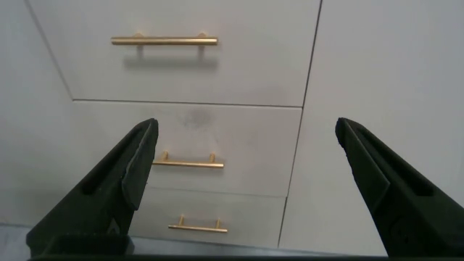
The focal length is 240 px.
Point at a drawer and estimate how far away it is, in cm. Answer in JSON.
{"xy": [249, 71], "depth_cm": 38.7}
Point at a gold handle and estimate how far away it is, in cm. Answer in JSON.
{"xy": [176, 227], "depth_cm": 66.1}
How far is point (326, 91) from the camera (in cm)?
40.3
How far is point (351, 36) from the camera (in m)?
0.346
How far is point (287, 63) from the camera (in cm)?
37.7
